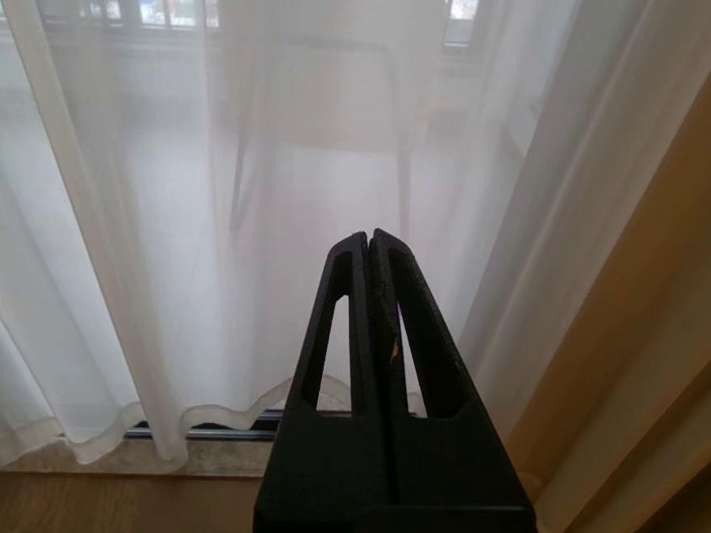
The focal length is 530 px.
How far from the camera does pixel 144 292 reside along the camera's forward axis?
0.72 meters

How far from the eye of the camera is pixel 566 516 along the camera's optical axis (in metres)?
0.90

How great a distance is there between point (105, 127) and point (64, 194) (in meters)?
0.16

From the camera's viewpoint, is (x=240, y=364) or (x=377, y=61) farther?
(x=240, y=364)

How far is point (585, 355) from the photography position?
75.6cm

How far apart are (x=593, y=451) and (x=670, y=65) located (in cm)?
58.3

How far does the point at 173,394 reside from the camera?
2.981 ft

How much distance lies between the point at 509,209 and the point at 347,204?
221 mm

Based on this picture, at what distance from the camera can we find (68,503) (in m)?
0.98

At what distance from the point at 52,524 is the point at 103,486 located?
4.15 inches

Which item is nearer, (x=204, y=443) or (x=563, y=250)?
(x=563, y=250)

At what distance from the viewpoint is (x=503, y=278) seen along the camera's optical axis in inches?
30.65

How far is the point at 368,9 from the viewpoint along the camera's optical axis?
563 millimetres

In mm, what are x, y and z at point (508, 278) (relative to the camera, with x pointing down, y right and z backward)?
(18, 221, -772)

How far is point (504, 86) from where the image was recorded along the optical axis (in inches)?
24.95

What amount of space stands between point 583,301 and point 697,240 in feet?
0.46

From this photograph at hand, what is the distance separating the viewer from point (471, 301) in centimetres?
87.0

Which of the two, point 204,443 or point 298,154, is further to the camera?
point 204,443

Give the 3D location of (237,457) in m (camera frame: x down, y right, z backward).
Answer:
(0.400, -0.246, -1.074)

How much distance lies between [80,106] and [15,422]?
76.3cm

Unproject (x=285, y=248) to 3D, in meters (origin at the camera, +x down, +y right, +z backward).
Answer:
(-0.026, -0.104, -0.776)
